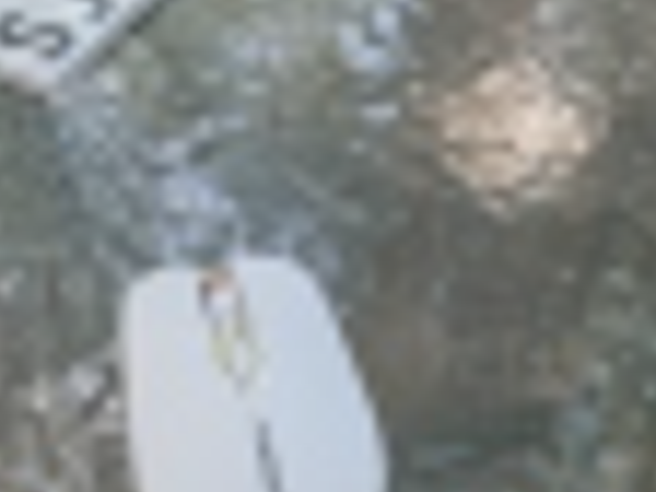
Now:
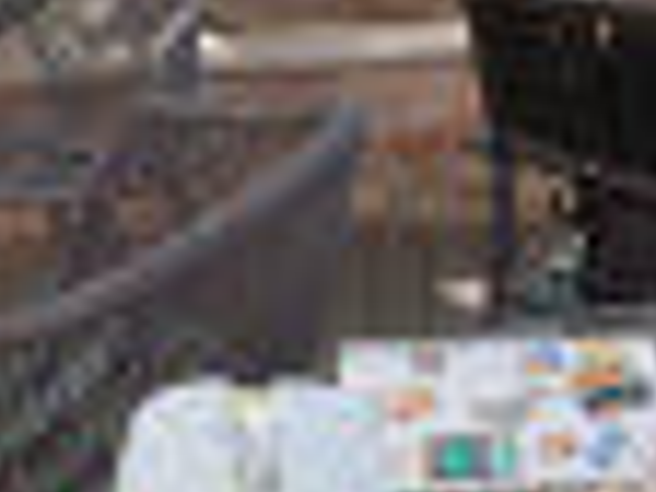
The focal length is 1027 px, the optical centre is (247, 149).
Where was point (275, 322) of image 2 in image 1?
out of view
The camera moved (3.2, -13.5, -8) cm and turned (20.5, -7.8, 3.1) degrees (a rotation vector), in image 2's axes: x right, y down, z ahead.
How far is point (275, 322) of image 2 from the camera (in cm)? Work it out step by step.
In image 1: out of view, so can't triangulate
Depth by eye ≈ 91.2 cm
